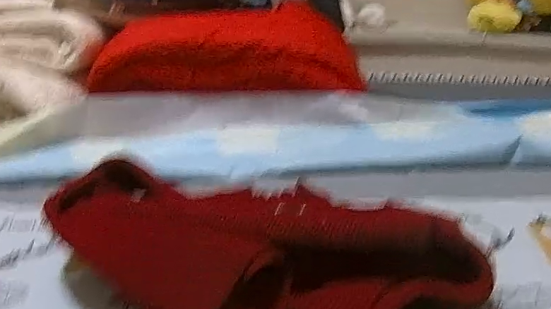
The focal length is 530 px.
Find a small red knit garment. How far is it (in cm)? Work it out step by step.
Pixel: (294, 291)
Endpoints: (120, 295), (488, 262)
Size in the image = √((488 − 120)² + (295 − 262)²) = 369 px
Actual size ≈ 37.4 cm
Depth = focal length × actual size ÷ size in the image = 530 × 37.4 ÷ 369 = 53.7 cm
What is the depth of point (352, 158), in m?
0.897
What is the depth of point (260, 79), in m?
0.999
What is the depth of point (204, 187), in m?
0.870
